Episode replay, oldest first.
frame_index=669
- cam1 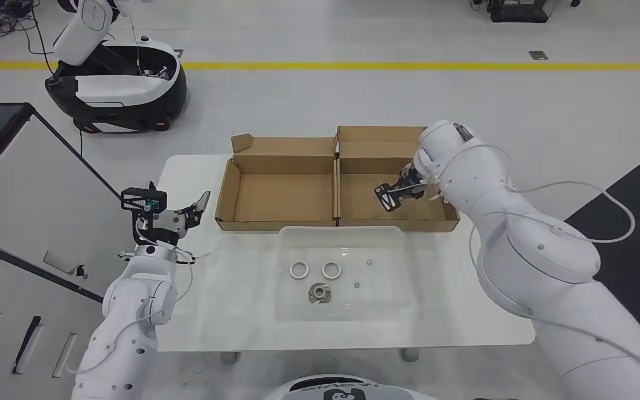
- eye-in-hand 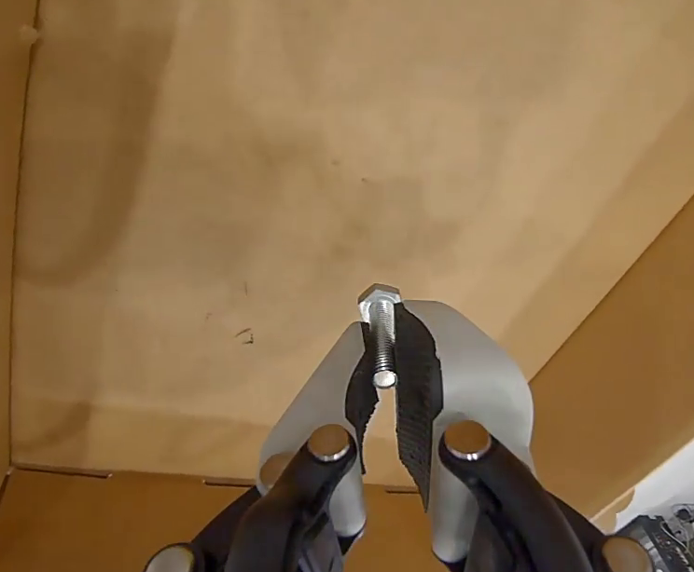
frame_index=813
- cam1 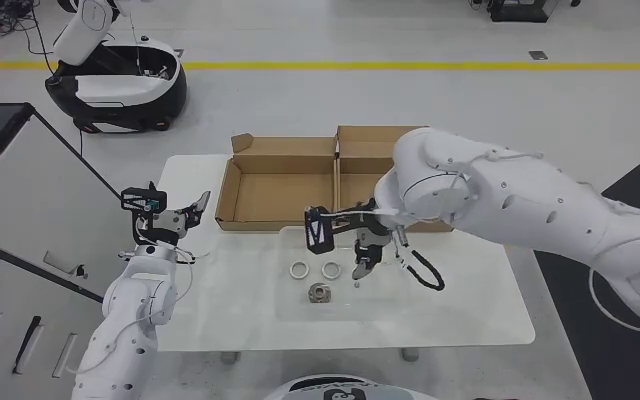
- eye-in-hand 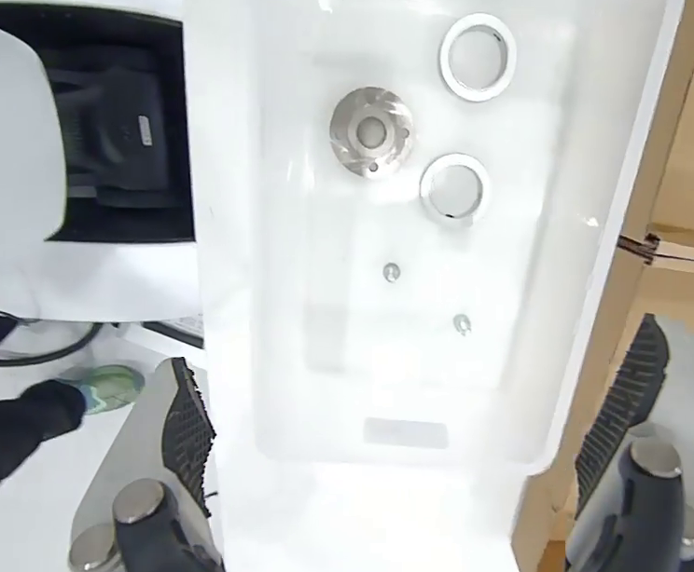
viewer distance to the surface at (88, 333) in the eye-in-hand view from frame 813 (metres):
1.15
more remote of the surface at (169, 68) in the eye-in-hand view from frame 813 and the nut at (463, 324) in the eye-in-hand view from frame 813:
surface at (169, 68) in the eye-in-hand view from frame 813
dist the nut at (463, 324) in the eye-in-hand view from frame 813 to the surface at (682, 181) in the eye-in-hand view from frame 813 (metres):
0.20
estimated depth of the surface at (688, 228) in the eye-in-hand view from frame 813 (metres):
0.30
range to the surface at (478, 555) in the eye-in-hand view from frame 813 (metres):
0.42
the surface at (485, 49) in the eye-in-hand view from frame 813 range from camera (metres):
0.29
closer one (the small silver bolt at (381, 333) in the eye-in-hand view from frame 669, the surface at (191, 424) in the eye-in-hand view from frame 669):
small silver bolt at (381, 333) in the eye-in-hand view from frame 669
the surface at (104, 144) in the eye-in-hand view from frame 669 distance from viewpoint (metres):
0.12
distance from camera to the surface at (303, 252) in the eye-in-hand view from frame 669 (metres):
0.15
